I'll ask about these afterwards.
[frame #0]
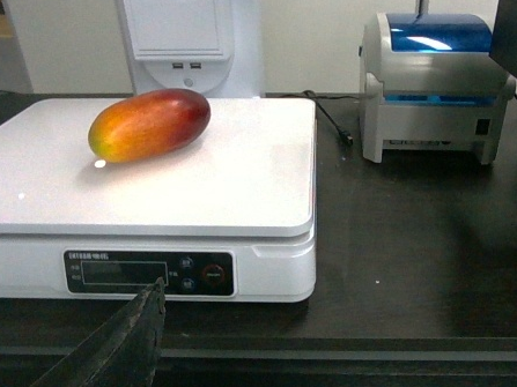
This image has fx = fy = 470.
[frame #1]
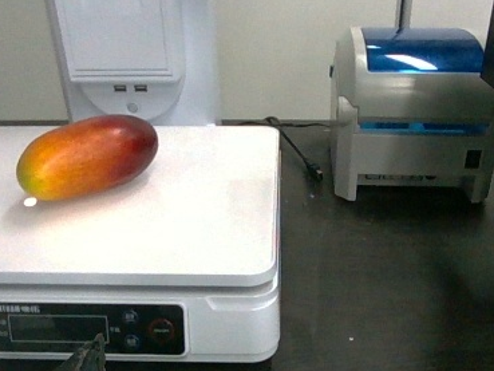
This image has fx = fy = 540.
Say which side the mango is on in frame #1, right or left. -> left
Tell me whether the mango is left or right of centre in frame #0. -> left
